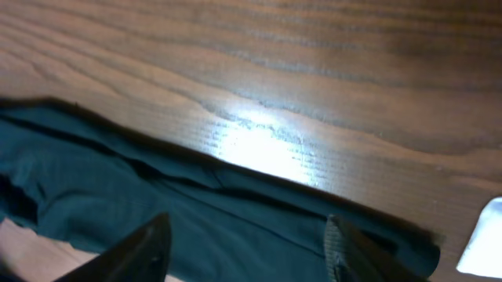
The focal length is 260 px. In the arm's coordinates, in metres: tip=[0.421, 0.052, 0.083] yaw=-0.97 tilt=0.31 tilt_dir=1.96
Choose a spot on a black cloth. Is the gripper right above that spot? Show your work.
Black cloth: at (89, 183)
Going straight down, the gripper lands at: (289, 143)
Offset right in the image ≈ -0.206 m
Offset up in the image ≈ -0.072 m
Image right, in the arm's axes = (cos(yaw), sin(yaw)) = (cos(-0.97), sin(-0.97)) = (0.565, -0.825)
Image up, in the arm's axes = (-sin(yaw), cos(yaw)) = (0.825, 0.565)
Move = offset right × image right + offset up × image up = -0.206 × (0.565, -0.825) + (-0.072) × (0.825, 0.565) = (-0.176, 0.129) m
Goal = tip + move = (0.421, 0.052) + (-0.176, 0.129) = (0.245, 0.181) m
Distance to move = √((-0.176)² + 0.129²) = 0.218 m
Lined up (within 0.02 m)? 0.218 ≥ 0.02, so no
